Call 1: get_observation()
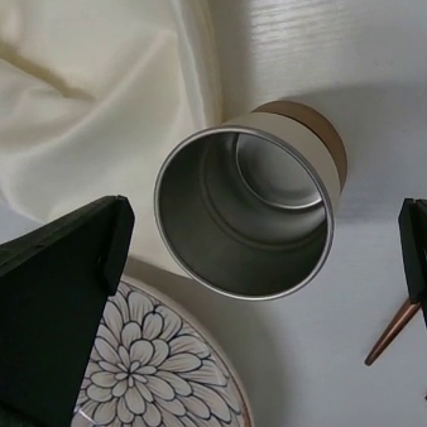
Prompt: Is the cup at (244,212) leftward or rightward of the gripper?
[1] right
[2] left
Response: 2

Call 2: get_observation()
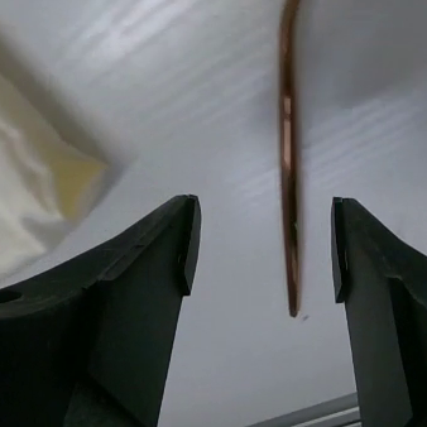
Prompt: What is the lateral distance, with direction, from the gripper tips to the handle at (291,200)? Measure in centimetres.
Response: 1 cm to the right

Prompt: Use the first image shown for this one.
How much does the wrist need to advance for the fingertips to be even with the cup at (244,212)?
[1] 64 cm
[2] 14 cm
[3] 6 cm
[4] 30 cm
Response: 3

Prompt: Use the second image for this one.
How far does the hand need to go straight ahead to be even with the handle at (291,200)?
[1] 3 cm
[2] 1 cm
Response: 1

